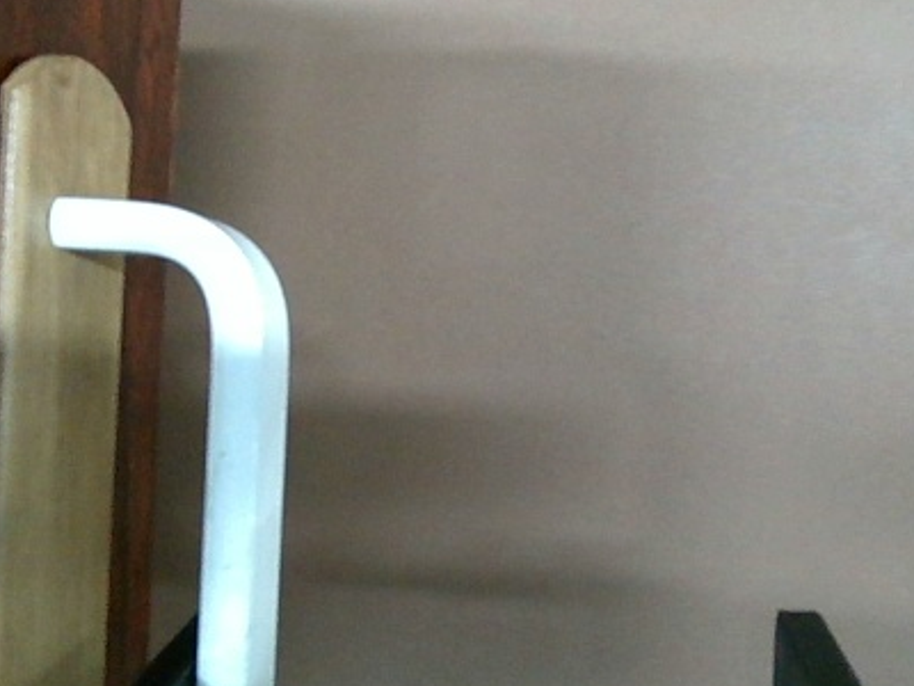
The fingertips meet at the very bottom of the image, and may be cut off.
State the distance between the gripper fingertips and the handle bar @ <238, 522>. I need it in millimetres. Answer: 62 mm
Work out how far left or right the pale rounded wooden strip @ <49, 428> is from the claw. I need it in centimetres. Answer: left by 7.0 cm
